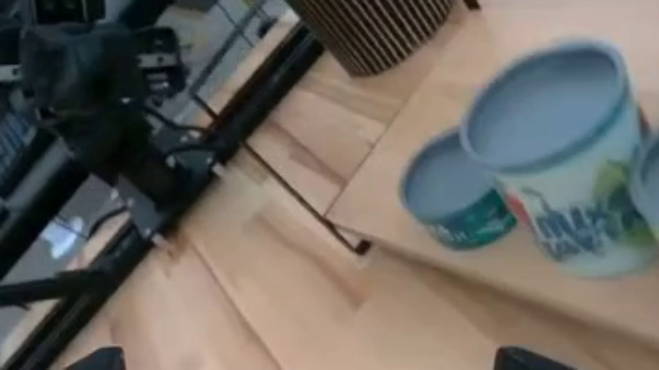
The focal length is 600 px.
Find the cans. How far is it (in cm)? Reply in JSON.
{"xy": [563, 171], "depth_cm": 22.4}
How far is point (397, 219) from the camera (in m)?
0.39
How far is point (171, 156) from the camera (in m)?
0.73
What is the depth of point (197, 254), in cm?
64.3
